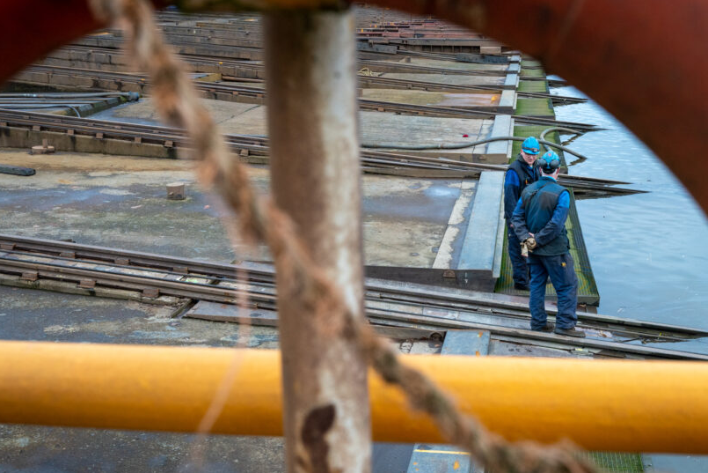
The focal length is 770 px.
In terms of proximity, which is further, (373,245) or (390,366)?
(373,245)

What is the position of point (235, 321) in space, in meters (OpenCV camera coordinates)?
(-1.02, 0.73, 6.72)

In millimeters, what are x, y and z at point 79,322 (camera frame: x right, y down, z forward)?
(-2337, 734, 6714)

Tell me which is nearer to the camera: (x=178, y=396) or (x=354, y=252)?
(x=354, y=252)

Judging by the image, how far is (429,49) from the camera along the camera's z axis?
92.5ft

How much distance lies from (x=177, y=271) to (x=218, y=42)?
57.9 feet

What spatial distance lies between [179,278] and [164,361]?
5.80 metres

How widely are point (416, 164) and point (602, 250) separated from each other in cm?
302

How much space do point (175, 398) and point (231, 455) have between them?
11.1 feet

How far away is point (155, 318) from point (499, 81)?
654 inches

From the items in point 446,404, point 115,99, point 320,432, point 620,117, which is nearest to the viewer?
point 446,404

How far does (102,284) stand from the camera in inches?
287

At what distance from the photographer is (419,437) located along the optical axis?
164 centimetres

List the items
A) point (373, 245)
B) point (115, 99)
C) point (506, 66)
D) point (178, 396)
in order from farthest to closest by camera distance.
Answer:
point (506, 66) → point (115, 99) → point (373, 245) → point (178, 396)

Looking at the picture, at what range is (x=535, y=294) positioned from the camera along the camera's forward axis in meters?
6.73

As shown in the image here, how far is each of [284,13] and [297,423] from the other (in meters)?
0.58

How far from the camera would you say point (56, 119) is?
13806mm

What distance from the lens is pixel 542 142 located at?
13.7 meters

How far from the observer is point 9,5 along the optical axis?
92 centimetres

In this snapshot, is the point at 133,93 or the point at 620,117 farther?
the point at 133,93

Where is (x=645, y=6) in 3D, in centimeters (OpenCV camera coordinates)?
(31, -25, 81)

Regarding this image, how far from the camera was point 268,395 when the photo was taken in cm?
163

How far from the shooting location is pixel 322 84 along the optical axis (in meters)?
1.00
